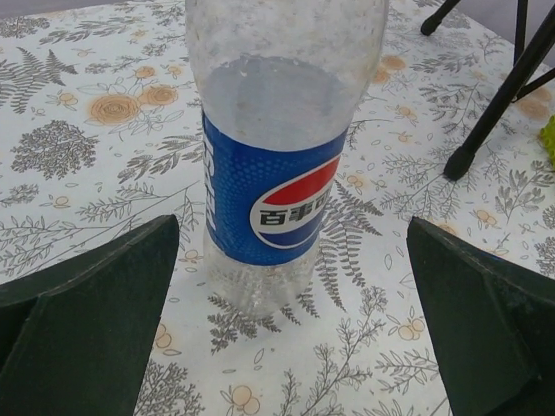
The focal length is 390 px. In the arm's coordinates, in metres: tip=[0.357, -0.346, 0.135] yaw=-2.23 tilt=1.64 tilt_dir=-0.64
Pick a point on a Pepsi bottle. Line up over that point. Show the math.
Pepsi bottle: pixel (268, 105)
Going straight down, the gripper lands at: (264, 339)
Offset right in the picture ≈ -0.015 m
Offset up in the picture ≈ 0.011 m
Picture right, in the arm's axes = (cos(yaw), sin(yaw)) = (cos(-2.23), sin(-2.23)) = (-0.612, -0.790)
Picture up, in the arm's axes = (-sin(yaw), cos(yaw)) = (0.790, -0.612)
Move = offset right · picture right + offset up · picture up = -0.015 · (-0.612, -0.790) + 0.011 · (0.790, -0.612) = (0.018, 0.005) m
New position = tip + move = (0.357, -0.346) + (0.018, 0.005) = (0.375, -0.341) m
Distance to move = √(0.018² + 0.005²) = 0.019 m
Already lined up (within 0.02 m)? 0.019 < 0.02, so yes
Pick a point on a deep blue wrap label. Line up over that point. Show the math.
Deep blue wrap label: pixel (268, 195)
Going straight down, the gripper lands at: (264, 339)
Offset right in the picture ≈ -0.010 m
Offset up in the picture ≈ 0.008 m
Picture right, in the arm's axes = (cos(yaw), sin(yaw)) = (cos(-2.23), sin(-2.23)) = (-0.612, -0.790)
Picture up, in the arm's axes = (-sin(yaw), cos(yaw)) = (0.790, -0.612)
Move = offset right · picture right + offset up · picture up = -0.010 · (-0.612, -0.790) + 0.008 · (0.790, -0.612) = (0.012, 0.003) m
New position = tip + move = (0.357, -0.346) + (0.012, 0.003) = (0.369, -0.343) m
Distance to move = √(0.012² + 0.003²) = 0.012 m
Already lined up (within 0.02 m)? 0.012 < 0.02, so yes
